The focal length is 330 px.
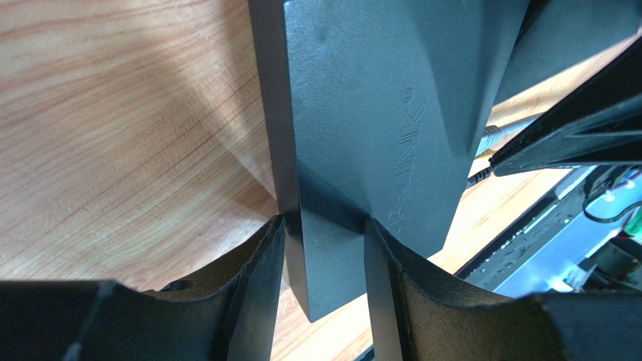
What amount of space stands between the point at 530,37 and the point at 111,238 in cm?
18.7

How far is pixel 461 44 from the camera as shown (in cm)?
11.7

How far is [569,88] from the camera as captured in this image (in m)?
0.234

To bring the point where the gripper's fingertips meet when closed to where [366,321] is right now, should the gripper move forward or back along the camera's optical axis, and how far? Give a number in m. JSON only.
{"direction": "forward", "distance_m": 0.141}

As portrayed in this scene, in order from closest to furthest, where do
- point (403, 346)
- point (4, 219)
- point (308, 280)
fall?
point (403, 346) → point (4, 219) → point (308, 280)

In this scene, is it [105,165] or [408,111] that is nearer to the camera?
[105,165]

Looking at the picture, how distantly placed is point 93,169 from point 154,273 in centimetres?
5.5

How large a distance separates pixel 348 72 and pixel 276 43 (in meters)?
0.023

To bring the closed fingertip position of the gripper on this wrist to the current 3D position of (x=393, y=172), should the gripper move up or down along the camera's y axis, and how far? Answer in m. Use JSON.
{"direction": "up", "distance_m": 0.023}

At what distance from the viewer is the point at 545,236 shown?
43.1 cm

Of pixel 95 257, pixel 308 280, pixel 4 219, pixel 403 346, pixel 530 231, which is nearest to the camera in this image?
pixel 403 346

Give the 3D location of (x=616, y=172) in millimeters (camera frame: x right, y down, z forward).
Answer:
(372, -14, 411)

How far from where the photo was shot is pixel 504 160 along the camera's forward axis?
14.5 centimetres

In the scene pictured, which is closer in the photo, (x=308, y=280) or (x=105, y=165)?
(x=105, y=165)

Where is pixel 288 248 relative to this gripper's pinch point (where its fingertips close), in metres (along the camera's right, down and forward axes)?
(-0.017, 0.012, 0.003)

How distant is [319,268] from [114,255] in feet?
0.269

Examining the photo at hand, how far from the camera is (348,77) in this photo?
98mm

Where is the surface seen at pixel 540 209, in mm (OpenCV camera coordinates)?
(250, 30, 375)

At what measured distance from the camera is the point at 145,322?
0.038 m

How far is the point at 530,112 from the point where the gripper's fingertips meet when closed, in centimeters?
17.5

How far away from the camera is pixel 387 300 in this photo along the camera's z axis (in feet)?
0.280

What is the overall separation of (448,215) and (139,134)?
0.160 m

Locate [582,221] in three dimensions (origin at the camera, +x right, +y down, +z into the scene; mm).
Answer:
(401, 60, 503)

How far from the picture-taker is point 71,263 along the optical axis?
113 millimetres

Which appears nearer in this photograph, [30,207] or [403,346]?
[403,346]

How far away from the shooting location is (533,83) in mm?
163

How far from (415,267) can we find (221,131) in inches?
3.06
